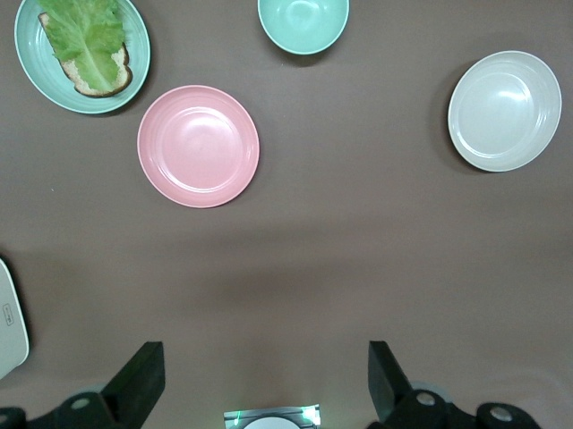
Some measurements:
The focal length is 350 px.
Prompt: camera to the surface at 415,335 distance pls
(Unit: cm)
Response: 68.0

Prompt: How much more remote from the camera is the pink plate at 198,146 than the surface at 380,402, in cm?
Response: 45.7

